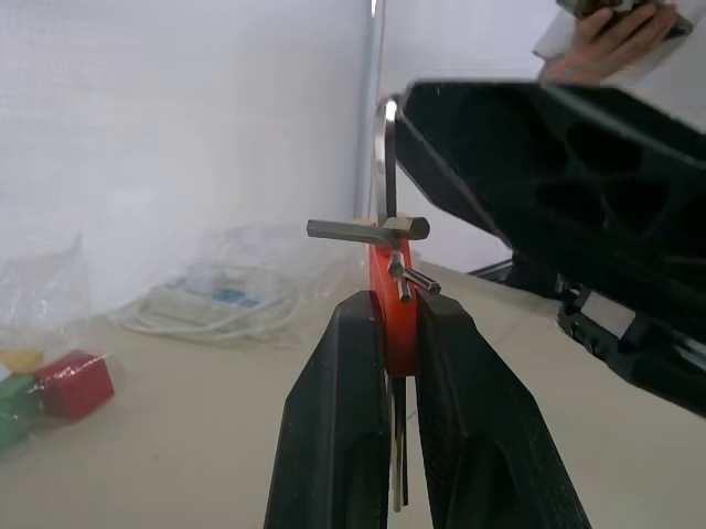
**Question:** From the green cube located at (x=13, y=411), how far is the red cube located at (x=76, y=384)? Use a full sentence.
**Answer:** The green cube located at (x=13, y=411) and the red cube located at (x=76, y=384) are 4.5 cm apart.

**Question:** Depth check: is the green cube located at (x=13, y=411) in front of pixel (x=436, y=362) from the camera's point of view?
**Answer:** no

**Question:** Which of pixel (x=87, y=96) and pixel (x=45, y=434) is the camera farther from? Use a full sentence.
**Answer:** Between pixel (x=87, y=96) and pixel (x=45, y=434), the one lying at greater depth is pixel (x=87, y=96).

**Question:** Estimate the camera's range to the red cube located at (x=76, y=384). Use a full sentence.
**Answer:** Along the camera's viewing axis, the red cube located at (x=76, y=384) is 36.8 cm out.

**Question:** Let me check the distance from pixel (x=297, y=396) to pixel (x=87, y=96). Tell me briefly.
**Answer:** Straight-line distance, pixel (x=297, y=396) to pixel (x=87, y=96): 68.8 cm.

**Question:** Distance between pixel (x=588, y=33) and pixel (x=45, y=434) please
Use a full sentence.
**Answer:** Pixel (x=588, y=33) and pixel (x=45, y=434) are 66.2 cm apart.

